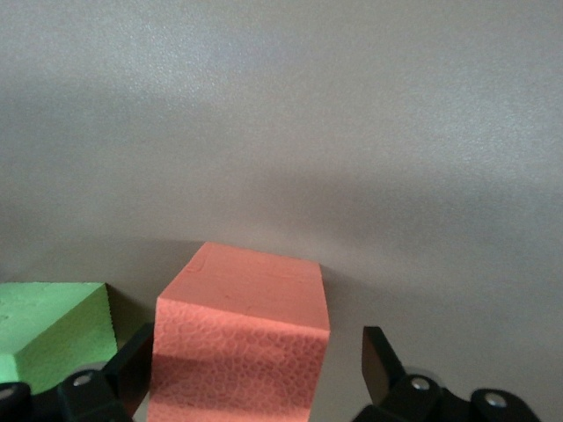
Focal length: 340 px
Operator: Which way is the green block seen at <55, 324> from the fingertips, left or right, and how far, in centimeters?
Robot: 8.9 left
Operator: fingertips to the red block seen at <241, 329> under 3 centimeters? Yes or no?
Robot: No.
